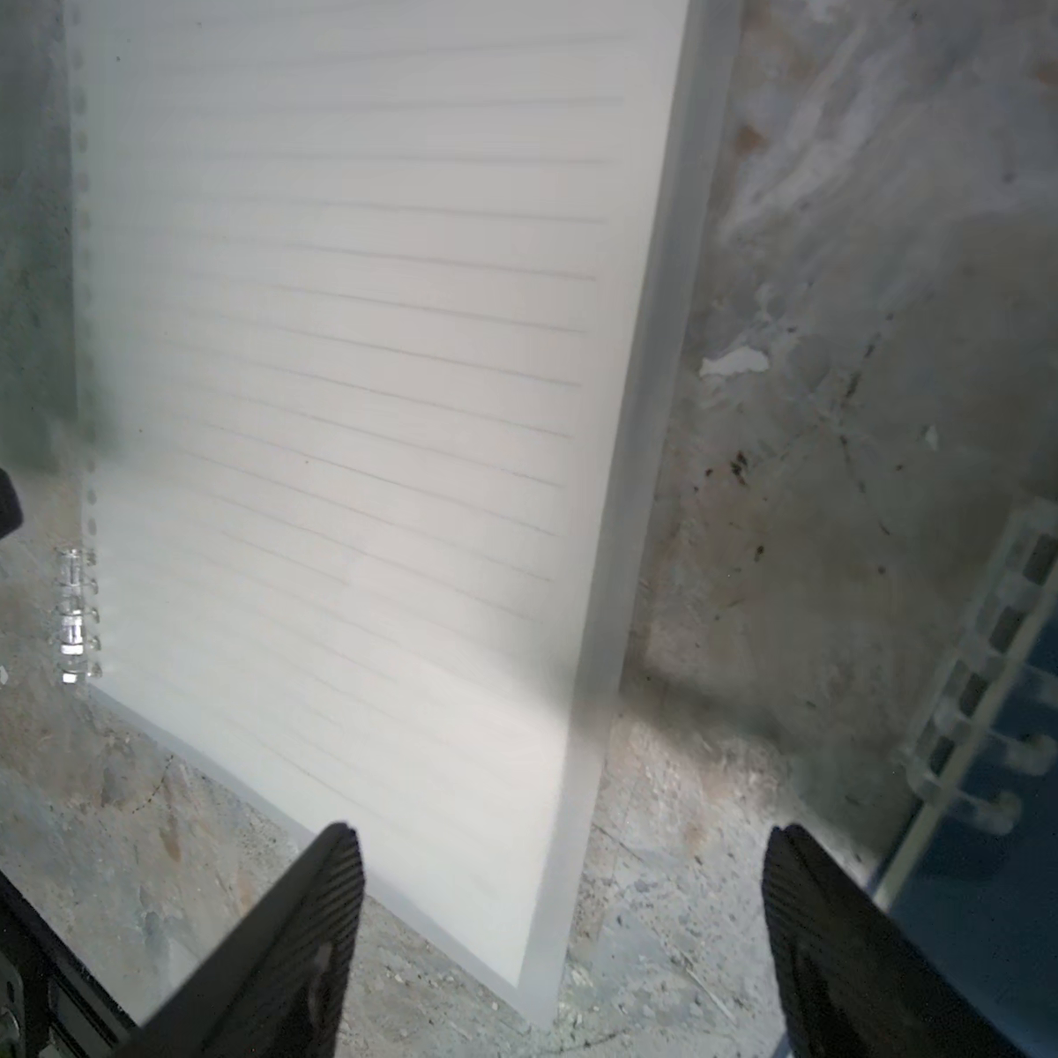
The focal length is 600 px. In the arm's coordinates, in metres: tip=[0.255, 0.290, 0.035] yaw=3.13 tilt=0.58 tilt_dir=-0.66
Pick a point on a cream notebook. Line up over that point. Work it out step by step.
Cream notebook: pixel (372, 182)
Going straight down, the gripper lands at: (625, 765)
Offset right in the image ≈ -0.059 m
Offset up in the image ≈ 0.114 m
Image right, in the arm's axes = (cos(yaw), sin(yaw)) = (cos(3.13), sin(3.13)) = (-1.000, 0.012)
Image up, in the arm's axes = (-sin(yaw), cos(yaw)) = (-0.012, -1.000)
Move = offset right · image right + offset up · image up = -0.059 · (-1.000, 0.012) + 0.114 · (-0.012, -1.000) = (0.058, -0.115) m
Goal = tip + move = (0.255, 0.290) + (0.058, -0.115) = (0.313, 0.175) m
Length of the move = √(0.058² + (-0.115)²) = 0.129 m
Lined up already (within 0.02 m)? 0.129 ≥ 0.02, so no
